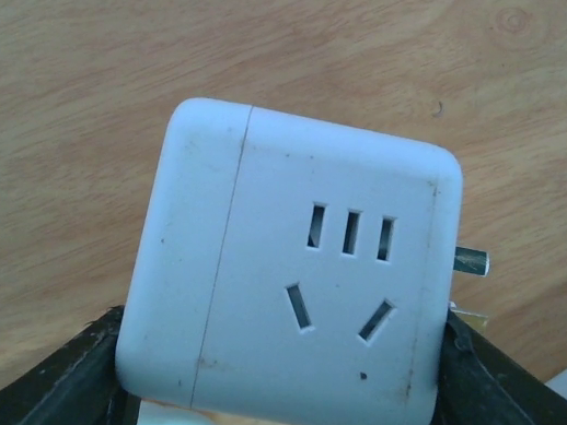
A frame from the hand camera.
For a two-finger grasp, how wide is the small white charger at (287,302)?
56 millimeters.
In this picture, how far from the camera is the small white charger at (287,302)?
74 millimeters.
